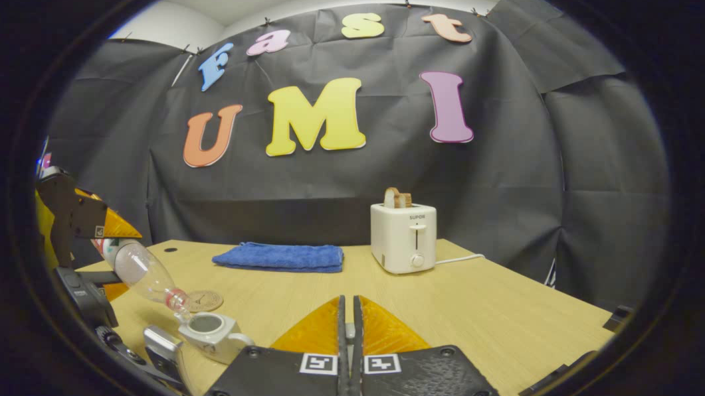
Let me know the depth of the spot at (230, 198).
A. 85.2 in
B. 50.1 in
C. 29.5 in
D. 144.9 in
C
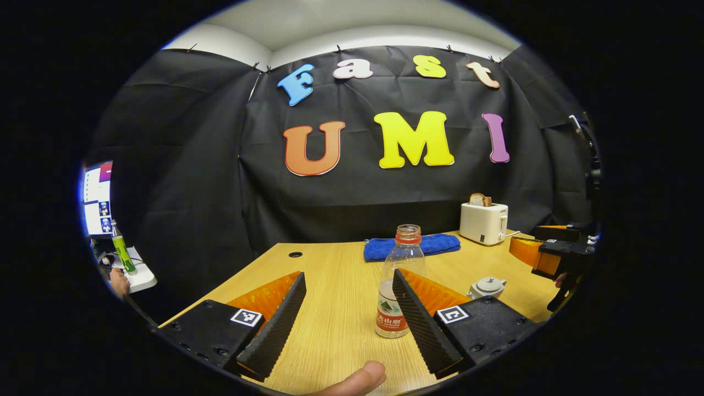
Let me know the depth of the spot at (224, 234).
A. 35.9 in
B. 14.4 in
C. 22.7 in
C
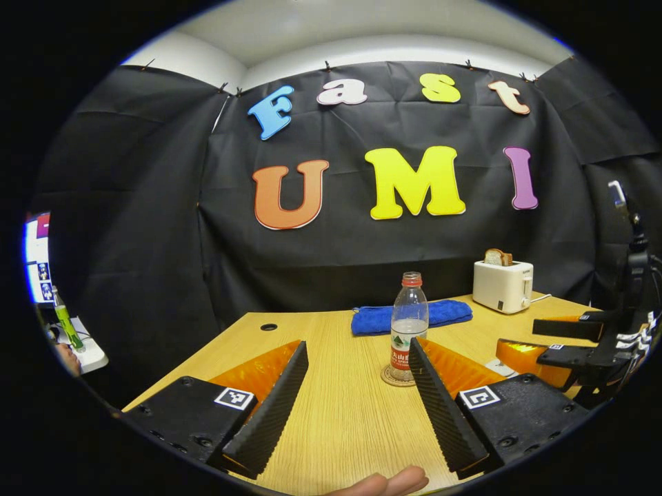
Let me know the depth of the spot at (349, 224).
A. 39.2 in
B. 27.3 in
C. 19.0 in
B
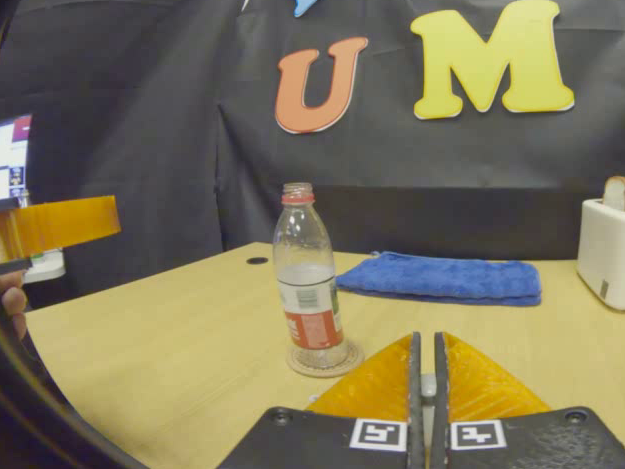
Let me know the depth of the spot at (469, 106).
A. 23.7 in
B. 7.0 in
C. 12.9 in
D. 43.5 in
A
